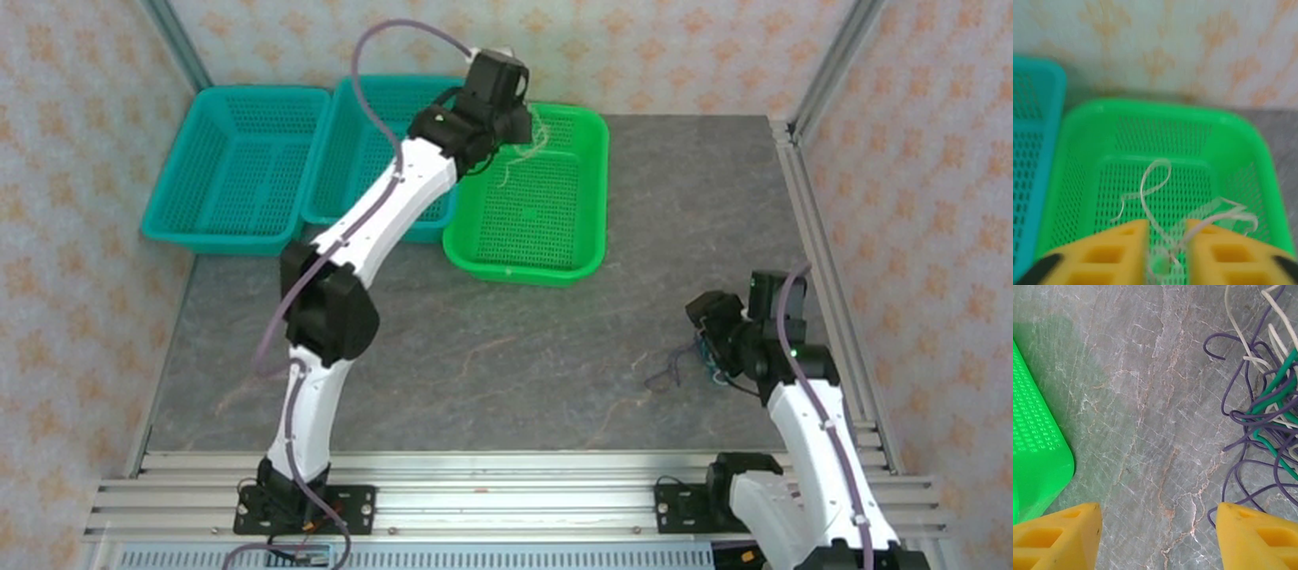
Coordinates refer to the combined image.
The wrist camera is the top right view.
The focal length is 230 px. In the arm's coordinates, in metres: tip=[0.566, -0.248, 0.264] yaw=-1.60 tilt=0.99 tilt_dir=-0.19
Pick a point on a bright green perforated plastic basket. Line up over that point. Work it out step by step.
Bright green perforated plastic basket: pixel (1154, 109)
Where the gripper would land: (1123, 261)
Offset right in the picture ~ 0.019 m
Offset up in the picture ~ 0.172 m
Picture right, in the arm's axes = (cos(yaw), sin(yaw)) = (cos(-1.60), sin(-1.60)) = (-0.029, -1.000)
Picture up, in the arm's axes = (-sin(yaw), cos(yaw)) = (1.000, -0.029)
Move = offset right * picture right + offset up * picture up = 0.019 * (-0.029, -1.000) + 0.172 * (1.000, -0.029) = (0.171, -0.024) m
New position = tip + move = (0.566, -0.248) + (0.171, -0.024) = (0.737, -0.272) m
Length of the move = sqrt(0.171**2 + (-0.024)**2) = 0.173 m
Lined up before moving (within 0.02 m)? 0.173 >= 0.02, so no
